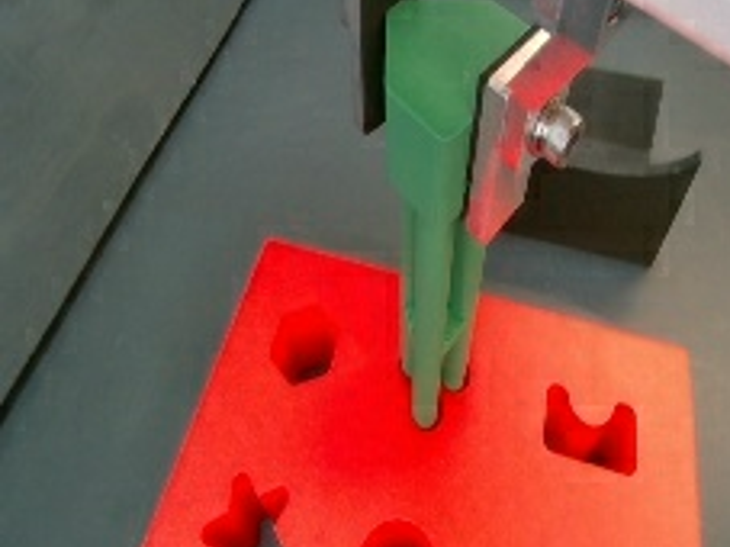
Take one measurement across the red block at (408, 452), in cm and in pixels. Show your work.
Physical span: about 23.3 cm
Edge pixels: (181, 452), (693, 452)
Span in the image = 693 - 181 = 512 px
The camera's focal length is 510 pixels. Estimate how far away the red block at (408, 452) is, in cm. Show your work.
Depth = focal length * physical span / span in the image = 510 * 23.3 / 512 = 23.2 cm
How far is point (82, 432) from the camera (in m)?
0.288
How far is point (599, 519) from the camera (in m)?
0.213
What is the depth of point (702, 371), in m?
0.295
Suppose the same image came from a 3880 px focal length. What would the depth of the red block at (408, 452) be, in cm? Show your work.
Depth = focal length * physical span / span in the image = 3880 * 23.3 / 512 = 176.6 cm
